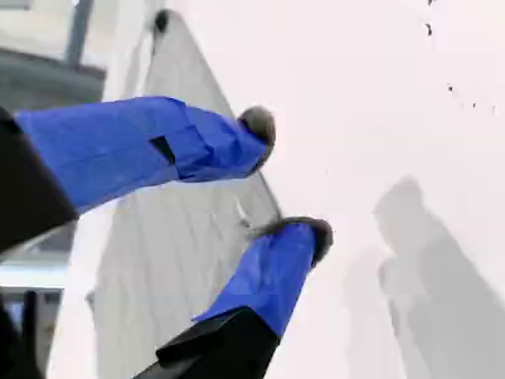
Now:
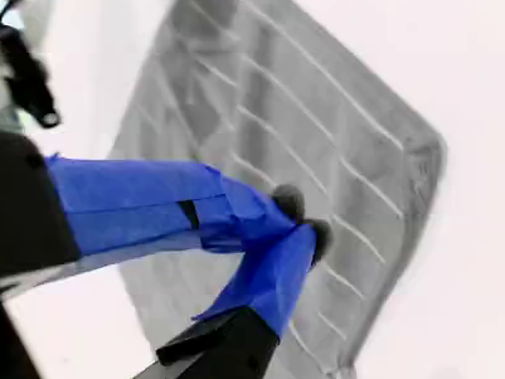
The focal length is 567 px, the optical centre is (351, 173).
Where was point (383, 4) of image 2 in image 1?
[243, 72]
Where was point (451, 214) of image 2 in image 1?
hidden
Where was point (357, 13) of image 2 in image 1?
[229, 85]
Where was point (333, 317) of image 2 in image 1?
out of view
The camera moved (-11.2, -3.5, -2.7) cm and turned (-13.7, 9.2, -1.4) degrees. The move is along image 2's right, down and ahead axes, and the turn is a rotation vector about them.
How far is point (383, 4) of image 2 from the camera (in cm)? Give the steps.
Match in image 1: (243, 72)
Lens distortion: small
Without the rotation = (243, 72) rotated by (13.7, -9.2, 1.4) degrees = (136, -90)
Disparity in x = 136 - 383 = -247 px
Pixels from centre = 136 - 351 = -215 px
Depth = (focal length · move right - pixels from centre · move ahead) / disparity = (567 · (-11.2) - (-215) · (-2.7)) / (-247) = (-6350.4 - 580.5) / (-247) = -6930.9 / (-247) = 28.1 cm
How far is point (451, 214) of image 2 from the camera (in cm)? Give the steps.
Match in image 1: hidden, so can't triangulate
Depth by eye ≈ 24.4 cm
